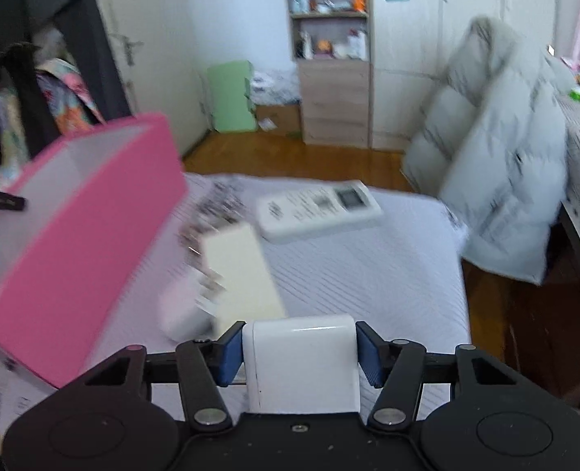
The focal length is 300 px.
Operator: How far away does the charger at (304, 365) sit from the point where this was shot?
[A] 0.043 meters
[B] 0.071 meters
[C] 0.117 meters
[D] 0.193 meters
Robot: [C]
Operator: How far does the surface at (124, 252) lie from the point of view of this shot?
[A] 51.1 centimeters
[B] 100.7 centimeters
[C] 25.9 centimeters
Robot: [C]
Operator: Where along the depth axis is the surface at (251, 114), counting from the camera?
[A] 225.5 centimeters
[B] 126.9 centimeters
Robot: [A]
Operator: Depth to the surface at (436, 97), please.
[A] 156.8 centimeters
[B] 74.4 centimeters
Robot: [B]
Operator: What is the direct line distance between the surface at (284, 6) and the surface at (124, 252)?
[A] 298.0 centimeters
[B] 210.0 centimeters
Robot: [B]
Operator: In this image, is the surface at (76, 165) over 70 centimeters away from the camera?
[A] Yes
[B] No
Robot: [B]
